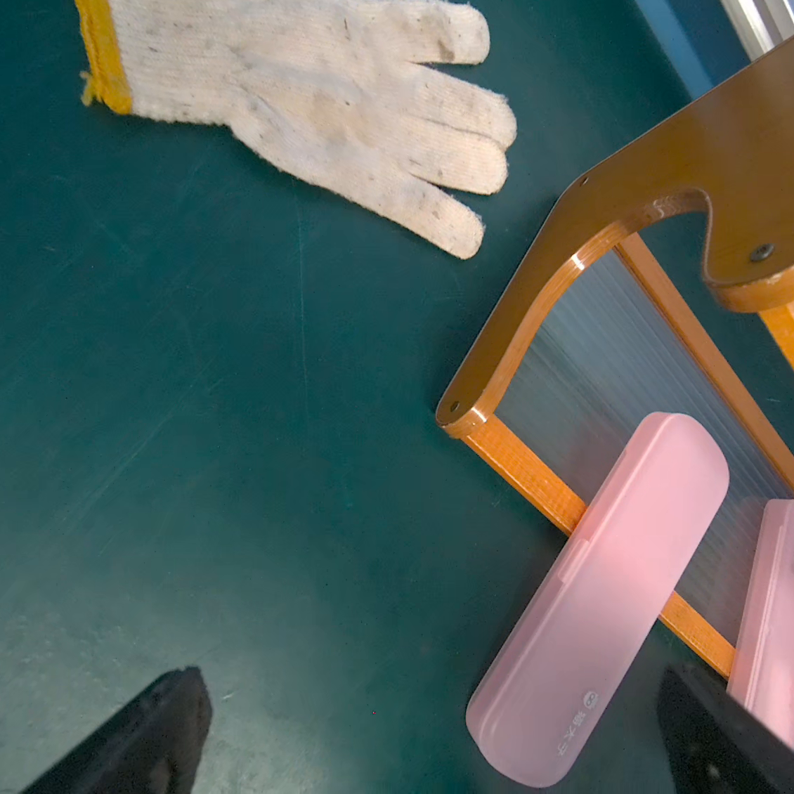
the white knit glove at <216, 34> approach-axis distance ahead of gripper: 18 centimetres
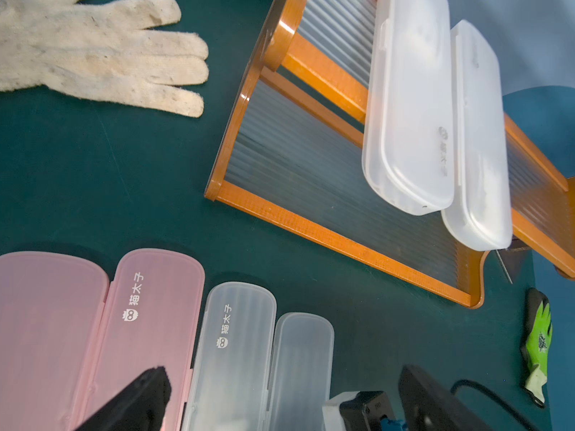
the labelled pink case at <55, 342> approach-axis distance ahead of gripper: 7 centimetres
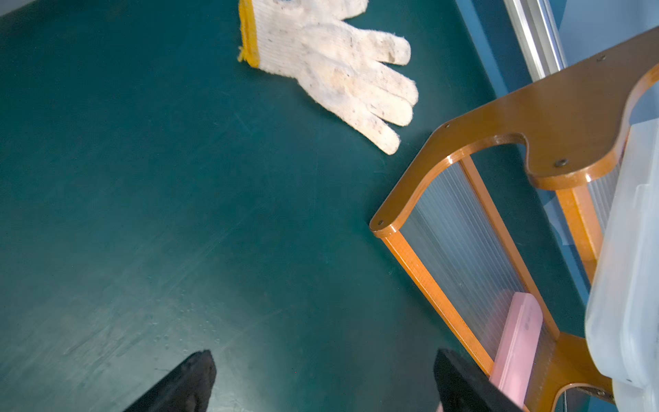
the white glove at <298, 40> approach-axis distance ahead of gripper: 20 centimetres
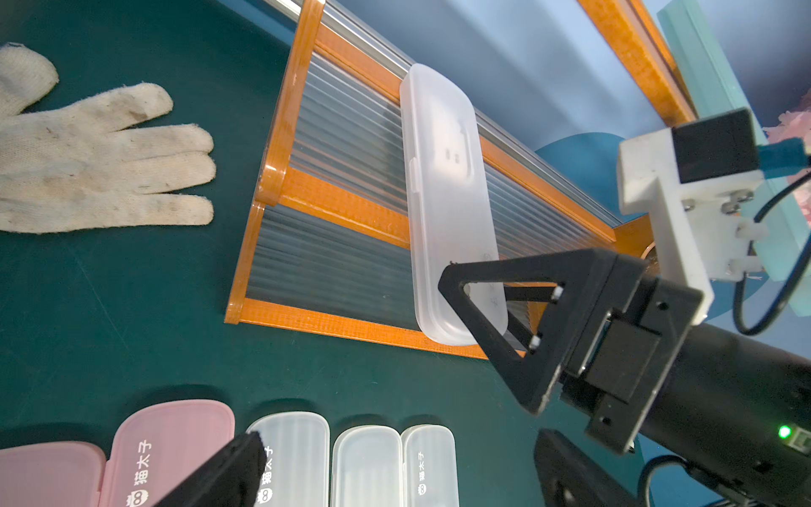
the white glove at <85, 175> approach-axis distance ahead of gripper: 17 centimetres
